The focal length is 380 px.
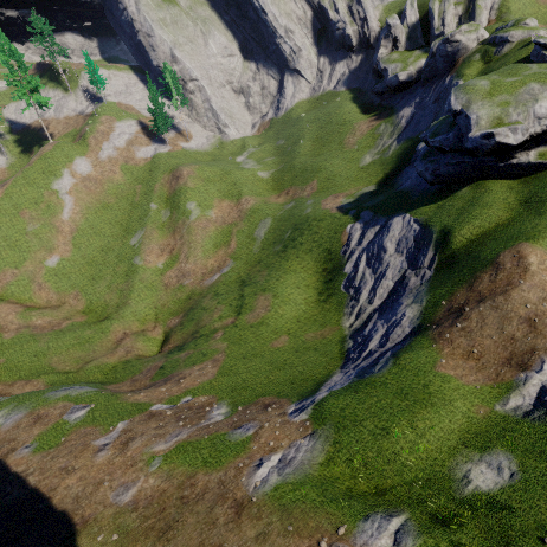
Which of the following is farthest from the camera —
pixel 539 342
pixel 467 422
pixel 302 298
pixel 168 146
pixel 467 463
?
pixel 168 146

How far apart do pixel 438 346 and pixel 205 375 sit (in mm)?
19114

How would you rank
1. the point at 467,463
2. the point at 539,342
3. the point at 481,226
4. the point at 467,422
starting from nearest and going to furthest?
the point at 467,463, the point at 467,422, the point at 539,342, the point at 481,226

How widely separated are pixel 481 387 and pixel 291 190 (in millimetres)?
43897

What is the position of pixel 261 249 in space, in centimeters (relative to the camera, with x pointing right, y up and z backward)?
(-138, 288, -4987)

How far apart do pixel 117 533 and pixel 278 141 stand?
64.0 meters

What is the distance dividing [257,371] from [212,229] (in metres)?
29.1

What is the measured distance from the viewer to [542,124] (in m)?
28.0

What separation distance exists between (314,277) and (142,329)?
21.8 metres

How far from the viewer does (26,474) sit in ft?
76.1

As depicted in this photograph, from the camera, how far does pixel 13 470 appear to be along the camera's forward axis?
23.7 metres

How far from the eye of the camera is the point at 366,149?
56.1m

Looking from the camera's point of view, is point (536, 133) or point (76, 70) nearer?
point (536, 133)

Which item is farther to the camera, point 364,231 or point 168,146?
point 168,146

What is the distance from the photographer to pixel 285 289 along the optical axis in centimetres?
4053

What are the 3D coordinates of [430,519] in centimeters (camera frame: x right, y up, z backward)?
(650, -1017, -1417)

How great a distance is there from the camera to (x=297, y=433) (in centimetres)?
2113

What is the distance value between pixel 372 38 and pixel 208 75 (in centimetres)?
2971

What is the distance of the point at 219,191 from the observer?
60311mm

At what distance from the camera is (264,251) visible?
49033mm

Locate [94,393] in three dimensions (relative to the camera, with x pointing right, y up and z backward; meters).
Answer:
(-14.06, -9.66, -30.46)

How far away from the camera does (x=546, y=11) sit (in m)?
52.1

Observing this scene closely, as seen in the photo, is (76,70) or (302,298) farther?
(76,70)
